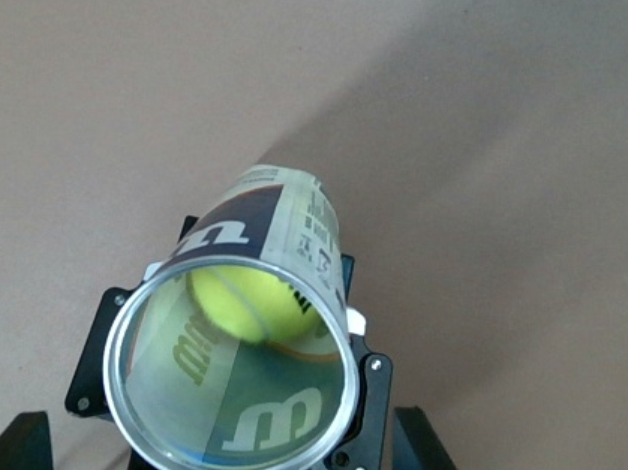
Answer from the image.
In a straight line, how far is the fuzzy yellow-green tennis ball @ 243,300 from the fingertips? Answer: roughly 7.1 centimetres
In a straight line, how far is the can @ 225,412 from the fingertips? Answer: roughly 4.7 centimetres
